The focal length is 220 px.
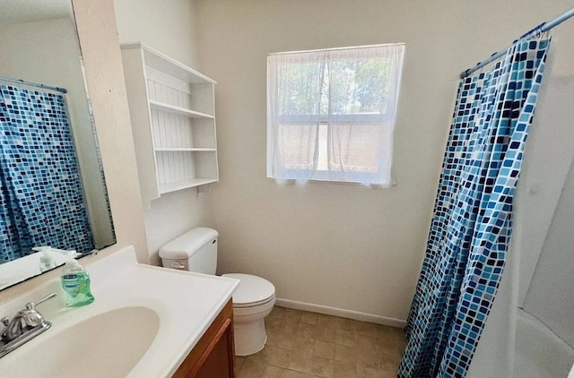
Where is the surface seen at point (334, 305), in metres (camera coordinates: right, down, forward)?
(0.41, 1.01, 1.90)

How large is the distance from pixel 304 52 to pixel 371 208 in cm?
121

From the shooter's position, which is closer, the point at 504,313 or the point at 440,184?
the point at 504,313

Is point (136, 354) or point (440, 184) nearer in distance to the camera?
point (136, 354)

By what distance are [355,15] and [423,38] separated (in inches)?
17.9

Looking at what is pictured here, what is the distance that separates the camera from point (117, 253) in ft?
3.14

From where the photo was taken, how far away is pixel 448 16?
133 cm

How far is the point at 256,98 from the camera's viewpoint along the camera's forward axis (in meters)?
1.69

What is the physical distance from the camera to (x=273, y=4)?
1.54m

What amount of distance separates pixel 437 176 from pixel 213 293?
155cm

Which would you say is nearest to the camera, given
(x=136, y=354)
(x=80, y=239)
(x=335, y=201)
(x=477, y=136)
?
(x=136, y=354)

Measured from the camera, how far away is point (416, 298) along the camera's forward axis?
1.60 m

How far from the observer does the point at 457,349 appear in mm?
1040

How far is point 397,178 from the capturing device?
1.57 m

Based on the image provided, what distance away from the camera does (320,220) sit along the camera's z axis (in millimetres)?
1777

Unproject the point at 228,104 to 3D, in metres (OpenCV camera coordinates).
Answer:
(-0.46, -0.67, 1.74)

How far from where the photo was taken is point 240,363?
1485 millimetres

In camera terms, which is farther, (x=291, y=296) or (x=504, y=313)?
(x=291, y=296)

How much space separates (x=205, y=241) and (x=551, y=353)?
2.14m

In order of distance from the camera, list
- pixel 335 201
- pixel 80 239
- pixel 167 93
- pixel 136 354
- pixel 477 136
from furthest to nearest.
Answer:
pixel 335 201
pixel 167 93
pixel 477 136
pixel 80 239
pixel 136 354

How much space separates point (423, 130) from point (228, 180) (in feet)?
4.95

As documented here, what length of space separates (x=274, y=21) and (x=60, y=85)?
135 cm

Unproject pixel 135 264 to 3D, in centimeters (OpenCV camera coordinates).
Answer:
(-70, 35, 102)
